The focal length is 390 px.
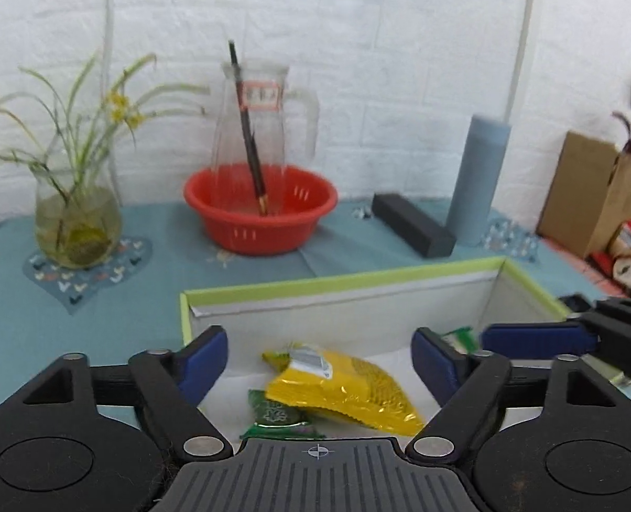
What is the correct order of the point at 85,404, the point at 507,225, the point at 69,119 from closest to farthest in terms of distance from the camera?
the point at 85,404 < the point at 69,119 < the point at 507,225

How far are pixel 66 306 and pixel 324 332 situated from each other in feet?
0.85

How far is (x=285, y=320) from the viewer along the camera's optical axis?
0.28 meters

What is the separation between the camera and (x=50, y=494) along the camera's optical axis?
0.04 m

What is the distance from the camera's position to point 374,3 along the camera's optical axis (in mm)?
471

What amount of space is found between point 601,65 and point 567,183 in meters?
0.31

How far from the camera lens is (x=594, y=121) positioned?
0.73 meters

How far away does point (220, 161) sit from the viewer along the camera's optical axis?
46.0cm

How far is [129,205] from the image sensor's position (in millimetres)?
522

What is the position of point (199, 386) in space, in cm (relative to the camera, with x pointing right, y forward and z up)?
(-3.6, 11.4, -4.1)

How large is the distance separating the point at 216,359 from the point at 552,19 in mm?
819

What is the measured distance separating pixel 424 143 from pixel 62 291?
0.58 m

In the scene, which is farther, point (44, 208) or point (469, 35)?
point (469, 35)

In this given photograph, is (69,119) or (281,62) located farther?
(281,62)

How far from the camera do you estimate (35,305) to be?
0.32 metres

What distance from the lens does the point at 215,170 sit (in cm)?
46.5

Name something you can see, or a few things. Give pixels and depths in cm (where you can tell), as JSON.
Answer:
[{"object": "green-rimmed box", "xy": [341, 288], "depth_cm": 28.2}, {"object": "green packet", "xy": [275, 415]}, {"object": "yellow snack packet", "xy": [341, 387]}]

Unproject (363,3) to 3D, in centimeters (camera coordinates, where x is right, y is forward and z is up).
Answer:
(6.8, 46.9, 35.7)
